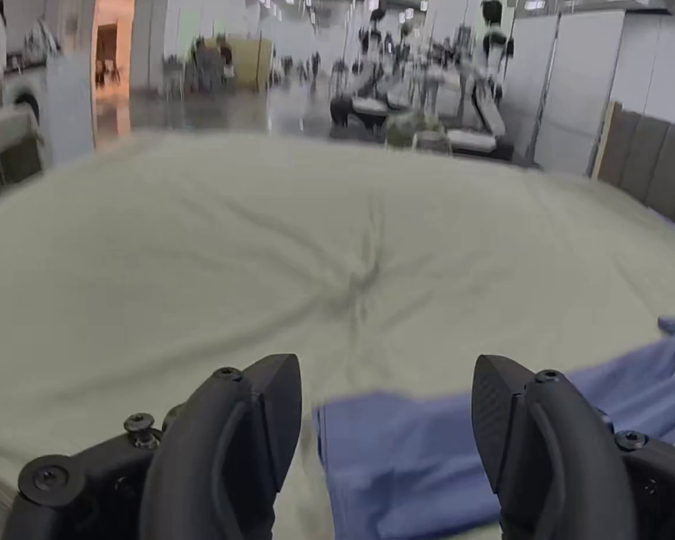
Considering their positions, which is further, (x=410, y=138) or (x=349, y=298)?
(x=410, y=138)

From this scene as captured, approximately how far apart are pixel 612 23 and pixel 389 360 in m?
3.361

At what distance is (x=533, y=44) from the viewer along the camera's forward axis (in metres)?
2.795

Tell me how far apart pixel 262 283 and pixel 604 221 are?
885 millimetres

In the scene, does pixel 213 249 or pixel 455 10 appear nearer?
pixel 213 249

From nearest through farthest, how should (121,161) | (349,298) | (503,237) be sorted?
(349,298) < (503,237) < (121,161)

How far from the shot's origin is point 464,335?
13.85 inches

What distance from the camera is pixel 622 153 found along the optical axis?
3.143 feet

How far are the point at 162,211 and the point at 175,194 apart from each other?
0.075m

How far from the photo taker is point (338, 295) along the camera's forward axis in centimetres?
39.8

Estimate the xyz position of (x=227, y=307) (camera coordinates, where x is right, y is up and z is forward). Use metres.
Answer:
(-0.124, -0.044, 0.366)

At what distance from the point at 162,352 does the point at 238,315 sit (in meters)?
0.092

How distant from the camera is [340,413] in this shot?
0.841 feet

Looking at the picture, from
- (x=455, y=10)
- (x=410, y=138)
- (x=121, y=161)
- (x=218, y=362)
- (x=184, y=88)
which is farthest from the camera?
(x=184, y=88)

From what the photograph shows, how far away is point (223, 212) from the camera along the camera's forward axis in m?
0.559

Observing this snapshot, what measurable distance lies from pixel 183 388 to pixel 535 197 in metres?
0.924

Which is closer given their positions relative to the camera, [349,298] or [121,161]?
[349,298]

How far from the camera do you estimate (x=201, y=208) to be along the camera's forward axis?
56.4cm

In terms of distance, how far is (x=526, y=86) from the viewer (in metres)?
3.082

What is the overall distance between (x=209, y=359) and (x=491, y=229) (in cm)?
53.6

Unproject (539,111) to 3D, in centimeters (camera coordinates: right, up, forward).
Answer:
(223.1, 172.2, 292.5)

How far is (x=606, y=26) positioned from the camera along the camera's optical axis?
1651 millimetres

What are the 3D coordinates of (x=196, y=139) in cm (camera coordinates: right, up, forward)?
(-47.8, 40.5, 97.9)
